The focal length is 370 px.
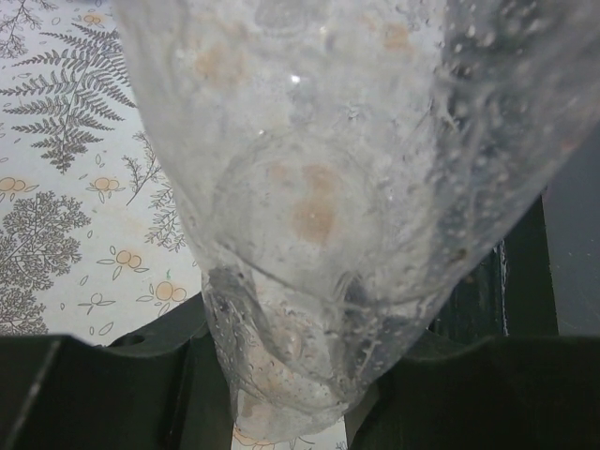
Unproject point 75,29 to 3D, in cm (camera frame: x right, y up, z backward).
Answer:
(-19.4, 17.7, -32.4)

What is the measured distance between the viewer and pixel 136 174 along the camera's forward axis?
27.8 cm

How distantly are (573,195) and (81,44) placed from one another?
1.715 ft

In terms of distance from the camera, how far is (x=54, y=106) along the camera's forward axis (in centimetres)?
28.6

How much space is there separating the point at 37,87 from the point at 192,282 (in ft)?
0.67

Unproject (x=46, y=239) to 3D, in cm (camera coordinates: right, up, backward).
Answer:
(-16.3, -0.7, -24.1)

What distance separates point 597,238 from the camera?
38.7 cm

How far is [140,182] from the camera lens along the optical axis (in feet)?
0.91

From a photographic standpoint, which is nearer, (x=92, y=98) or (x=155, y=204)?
(x=155, y=204)

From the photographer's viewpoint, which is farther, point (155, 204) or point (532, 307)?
point (532, 307)

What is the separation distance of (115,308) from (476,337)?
27.4cm

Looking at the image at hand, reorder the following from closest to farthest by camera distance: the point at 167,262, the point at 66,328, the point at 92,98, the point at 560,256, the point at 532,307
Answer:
the point at 66,328 → the point at 167,262 → the point at 92,98 → the point at 532,307 → the point at 560,256

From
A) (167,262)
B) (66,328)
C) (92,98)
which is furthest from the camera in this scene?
(92,98)

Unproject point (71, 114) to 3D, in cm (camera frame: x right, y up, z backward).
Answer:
(-17.4, 8.9, -28.6)

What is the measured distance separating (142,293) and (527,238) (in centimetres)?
35.0

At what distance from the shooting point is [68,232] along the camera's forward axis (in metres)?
0.25

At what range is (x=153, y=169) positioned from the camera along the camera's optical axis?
28.4 centimetres

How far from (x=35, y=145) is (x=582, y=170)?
0.56 m

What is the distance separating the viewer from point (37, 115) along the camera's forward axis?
0.28m

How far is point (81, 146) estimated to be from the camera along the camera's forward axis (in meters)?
0.28

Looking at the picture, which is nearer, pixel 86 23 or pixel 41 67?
pixel 41 67

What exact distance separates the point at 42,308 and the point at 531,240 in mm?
412

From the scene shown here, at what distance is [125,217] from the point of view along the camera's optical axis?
0.858ft
